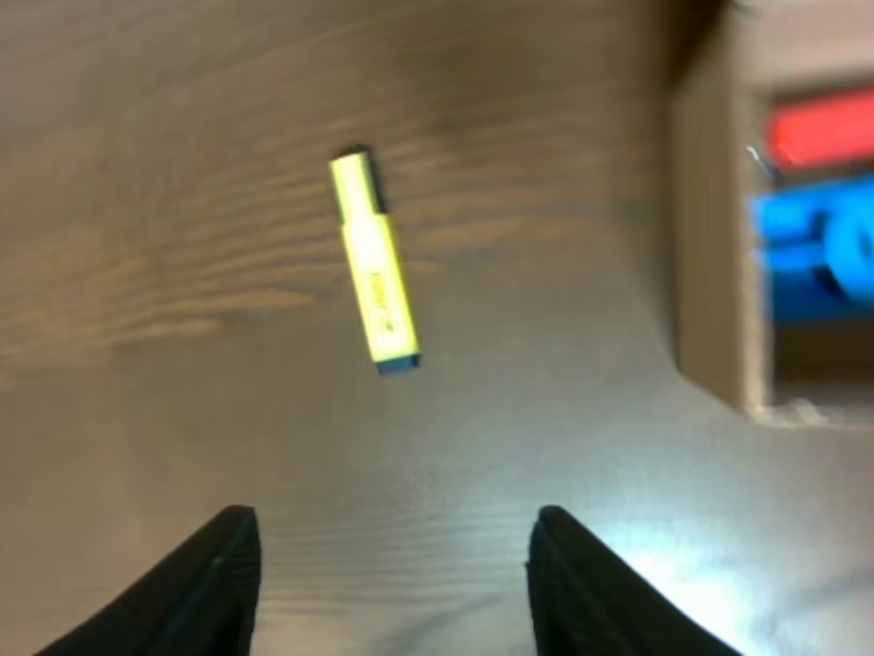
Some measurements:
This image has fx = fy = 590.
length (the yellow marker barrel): 12 cm.
